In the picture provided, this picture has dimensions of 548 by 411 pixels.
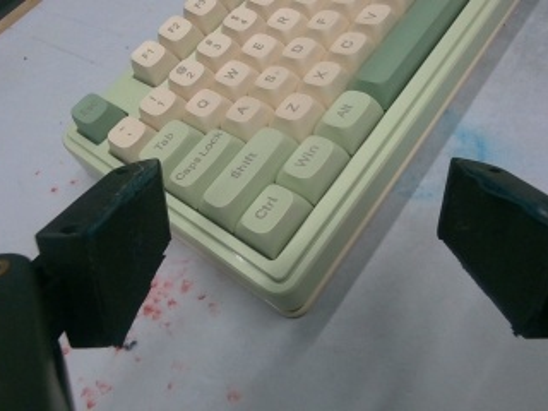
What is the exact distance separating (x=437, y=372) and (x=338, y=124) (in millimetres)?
86

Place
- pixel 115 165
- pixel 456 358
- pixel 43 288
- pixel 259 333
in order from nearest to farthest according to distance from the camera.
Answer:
pixel 43 288 < pixel 456 358 < pixel 259 333 < pixel 115 165

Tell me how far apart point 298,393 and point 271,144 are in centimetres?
8.4

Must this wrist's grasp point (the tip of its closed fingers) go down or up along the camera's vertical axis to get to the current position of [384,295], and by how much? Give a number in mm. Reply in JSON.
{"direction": "down", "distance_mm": 35}

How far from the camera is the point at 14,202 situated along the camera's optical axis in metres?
0.21

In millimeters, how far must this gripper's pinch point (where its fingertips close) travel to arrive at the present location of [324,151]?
26

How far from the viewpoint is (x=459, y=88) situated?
0.16 m

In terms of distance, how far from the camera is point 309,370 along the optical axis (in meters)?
0.12

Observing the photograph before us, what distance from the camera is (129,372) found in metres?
0.14

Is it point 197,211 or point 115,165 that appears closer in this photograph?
point 197,211

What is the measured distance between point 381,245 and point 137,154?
0.339 ft

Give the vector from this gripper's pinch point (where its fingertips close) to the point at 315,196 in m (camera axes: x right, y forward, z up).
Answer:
(0.006, 0.019, -0.001)

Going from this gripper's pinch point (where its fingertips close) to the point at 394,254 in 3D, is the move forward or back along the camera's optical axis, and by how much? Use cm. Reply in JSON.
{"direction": "forward", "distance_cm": 2.4}

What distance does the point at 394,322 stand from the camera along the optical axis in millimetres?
120

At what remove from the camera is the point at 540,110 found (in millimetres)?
142

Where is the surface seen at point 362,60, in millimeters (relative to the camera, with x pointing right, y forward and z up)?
(36, 148, 58)

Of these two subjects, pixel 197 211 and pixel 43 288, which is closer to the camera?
pixel 43 288

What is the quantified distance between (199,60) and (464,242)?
5.44 inches

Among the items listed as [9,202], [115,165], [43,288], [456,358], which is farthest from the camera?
[9,202]

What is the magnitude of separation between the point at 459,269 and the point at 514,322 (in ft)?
0.15

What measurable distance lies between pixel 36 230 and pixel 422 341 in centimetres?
19.0

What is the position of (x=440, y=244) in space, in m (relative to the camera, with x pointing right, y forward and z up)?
(0.058, 0.128, -0.013)

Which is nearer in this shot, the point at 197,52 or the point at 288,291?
the point at 288,291

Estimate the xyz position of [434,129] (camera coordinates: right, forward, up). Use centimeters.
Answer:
(6.7, 15.2, 3.2)

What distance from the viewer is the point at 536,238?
7.1cm

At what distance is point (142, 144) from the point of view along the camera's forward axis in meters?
0.15

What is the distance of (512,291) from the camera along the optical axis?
7.7 cm
